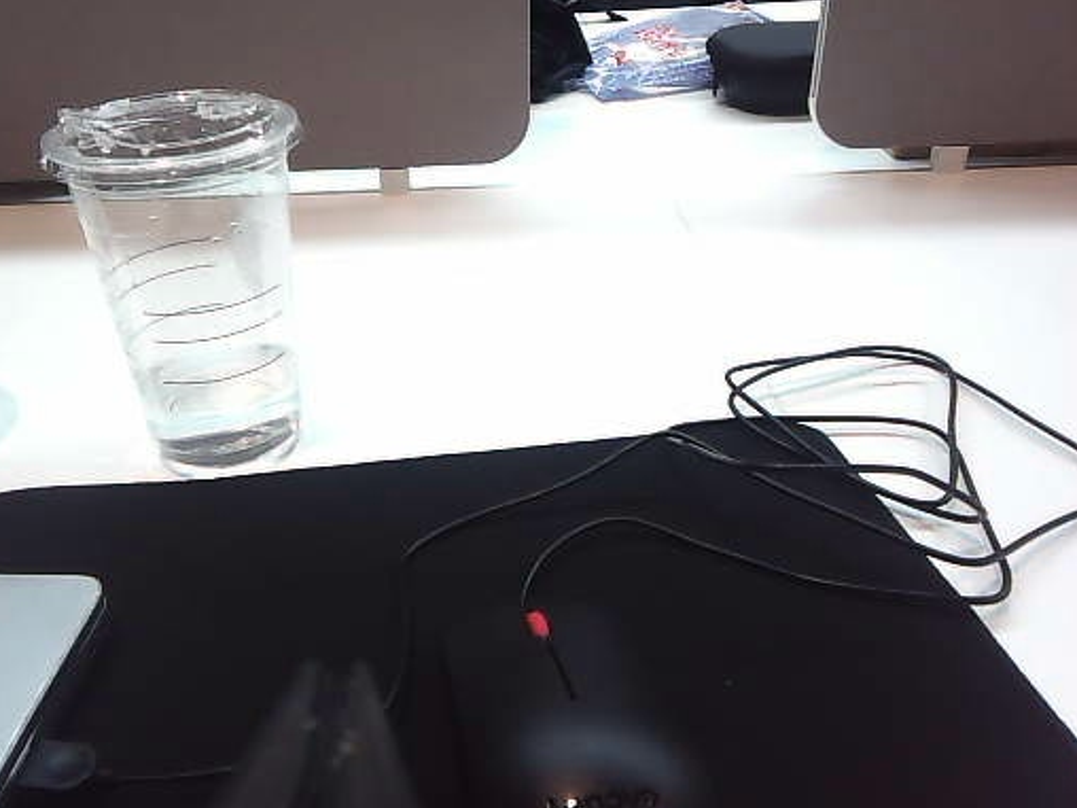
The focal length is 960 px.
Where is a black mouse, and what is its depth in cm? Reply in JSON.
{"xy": [579, 758], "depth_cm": 23.8}
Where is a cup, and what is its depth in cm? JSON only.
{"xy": [174, 177], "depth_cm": 33.9}
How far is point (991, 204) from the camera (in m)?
0.634
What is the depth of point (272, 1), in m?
0.650
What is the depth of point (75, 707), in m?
0.294
